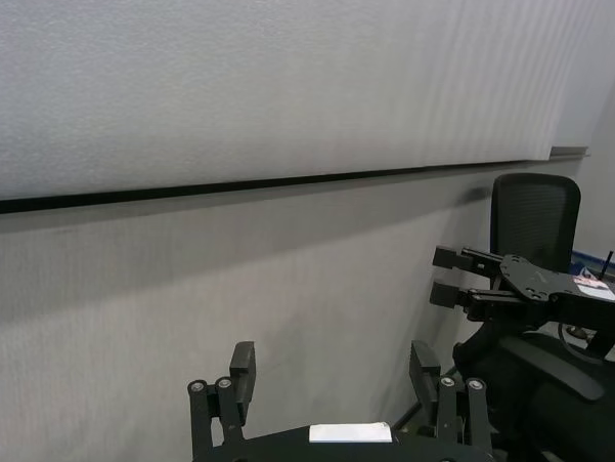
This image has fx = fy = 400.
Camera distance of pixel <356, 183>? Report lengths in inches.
Looks like 27.3 inches.
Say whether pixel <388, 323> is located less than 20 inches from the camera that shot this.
No
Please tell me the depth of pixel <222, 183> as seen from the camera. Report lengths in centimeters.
It's roughly 46.6 centimeters from the lens.
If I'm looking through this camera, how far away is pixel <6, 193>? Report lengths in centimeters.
I'd estimate 32.2 centimeters.
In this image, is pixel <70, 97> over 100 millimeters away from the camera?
Yes
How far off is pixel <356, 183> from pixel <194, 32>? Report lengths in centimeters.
I get 37.9 centimeters.
